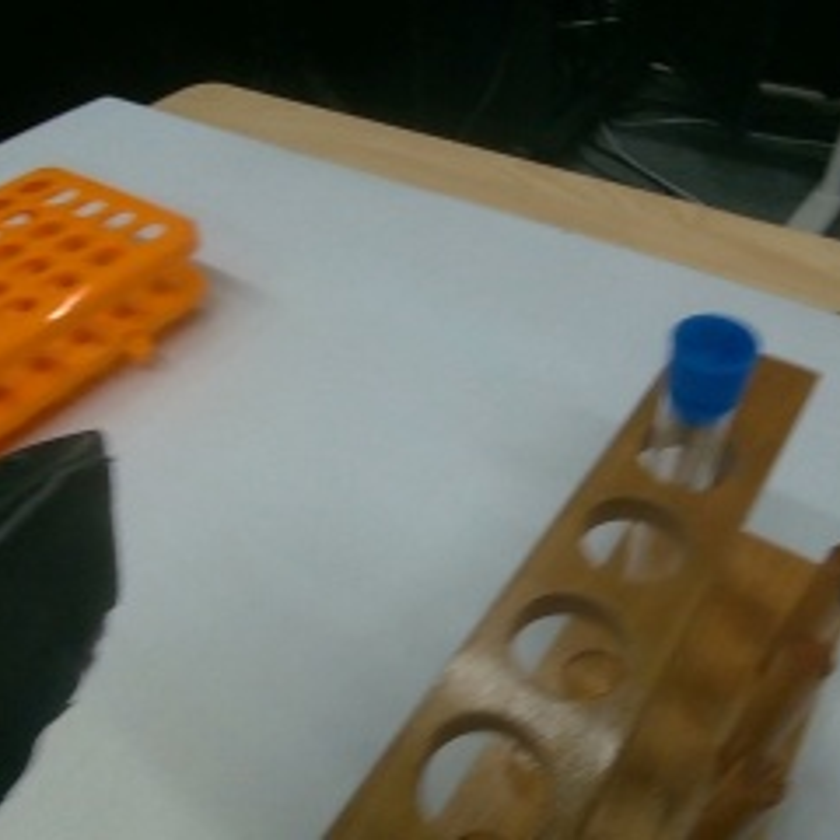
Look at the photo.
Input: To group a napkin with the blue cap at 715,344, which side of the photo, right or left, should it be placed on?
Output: right
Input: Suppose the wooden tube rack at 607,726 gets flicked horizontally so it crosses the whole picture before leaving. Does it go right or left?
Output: left
